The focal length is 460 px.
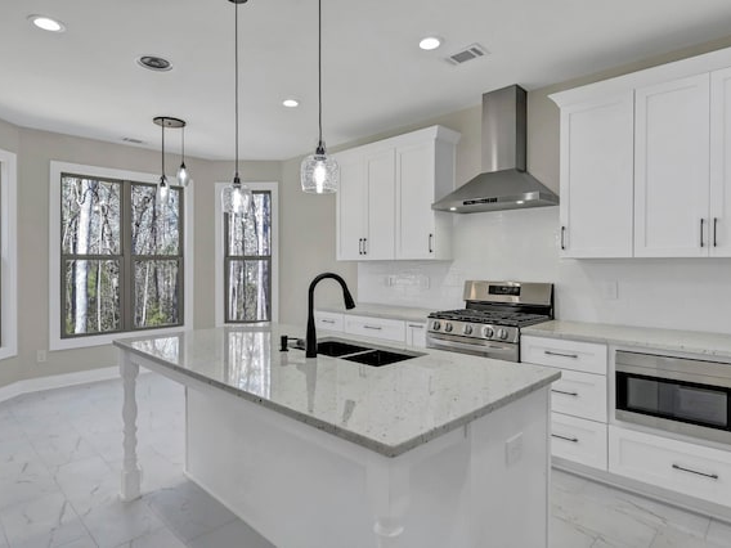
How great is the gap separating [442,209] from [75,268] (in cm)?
405

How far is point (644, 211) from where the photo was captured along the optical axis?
2.84 m

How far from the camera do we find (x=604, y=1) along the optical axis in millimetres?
2416

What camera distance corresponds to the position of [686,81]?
8.82 feet

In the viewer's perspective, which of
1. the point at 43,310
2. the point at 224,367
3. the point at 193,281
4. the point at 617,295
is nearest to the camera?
the point at 224,367

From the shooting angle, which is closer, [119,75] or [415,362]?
[415,362]

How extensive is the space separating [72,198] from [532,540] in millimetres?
5368

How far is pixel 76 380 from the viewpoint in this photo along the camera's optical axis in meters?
4.99

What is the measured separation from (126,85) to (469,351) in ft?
10.6

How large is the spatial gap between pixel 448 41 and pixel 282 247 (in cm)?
366

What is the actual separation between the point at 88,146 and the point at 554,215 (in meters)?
4.81

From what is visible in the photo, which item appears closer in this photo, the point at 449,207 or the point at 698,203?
the point at 698,203

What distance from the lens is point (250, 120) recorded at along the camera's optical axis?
432 cm

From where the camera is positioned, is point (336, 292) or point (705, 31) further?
point (336, 292)

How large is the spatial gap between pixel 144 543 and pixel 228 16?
2.73 meters

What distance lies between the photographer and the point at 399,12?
2.51 metres

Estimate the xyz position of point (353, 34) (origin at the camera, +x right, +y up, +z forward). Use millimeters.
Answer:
(-74, 1419, 2734)

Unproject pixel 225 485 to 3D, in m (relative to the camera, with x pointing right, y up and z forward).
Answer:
(-0.77, -1.17, 2.54)

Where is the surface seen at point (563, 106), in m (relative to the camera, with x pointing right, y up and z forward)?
(1.34, 1.14, 3.17)

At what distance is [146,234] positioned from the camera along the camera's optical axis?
5.52 m

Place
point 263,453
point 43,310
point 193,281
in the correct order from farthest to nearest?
point 193,281
point 43,310
point 263,453

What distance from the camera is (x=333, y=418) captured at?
4.29 feet

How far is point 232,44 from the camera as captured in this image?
2.83m
